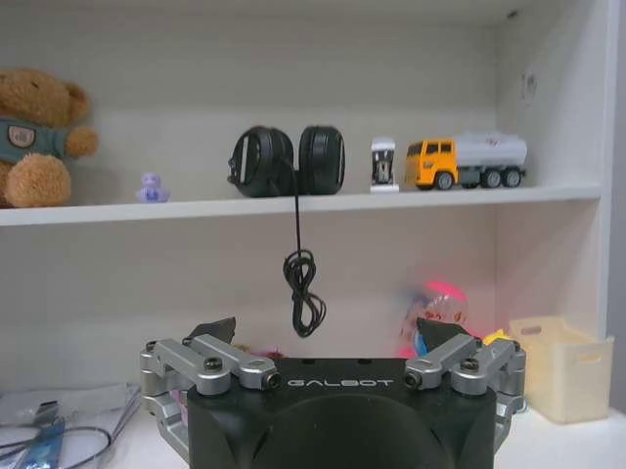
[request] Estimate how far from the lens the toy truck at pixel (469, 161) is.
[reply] The camera is separated from the toy truck at pixel (469, 161) by 24.8 inches.
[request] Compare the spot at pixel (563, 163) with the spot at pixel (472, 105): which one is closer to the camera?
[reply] Of the spot at pixel (563, 163) and the spot at pixel (472, 105), the shallower in depth is the spot at pixel (563, 163).
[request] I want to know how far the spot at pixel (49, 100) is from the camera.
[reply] The distance between the lens and the spot at pixel (49, 100) is 22.1 inches.
